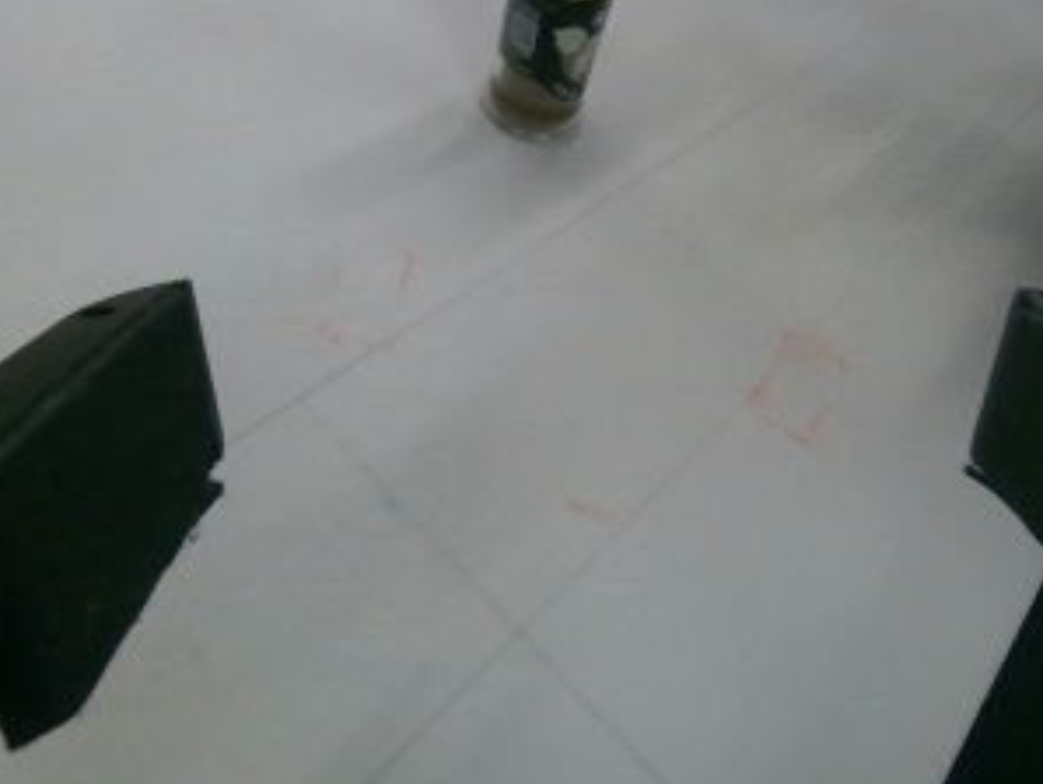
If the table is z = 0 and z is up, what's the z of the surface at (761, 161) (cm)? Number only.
0.0
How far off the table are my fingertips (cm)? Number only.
11.6
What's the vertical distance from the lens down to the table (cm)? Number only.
20.1
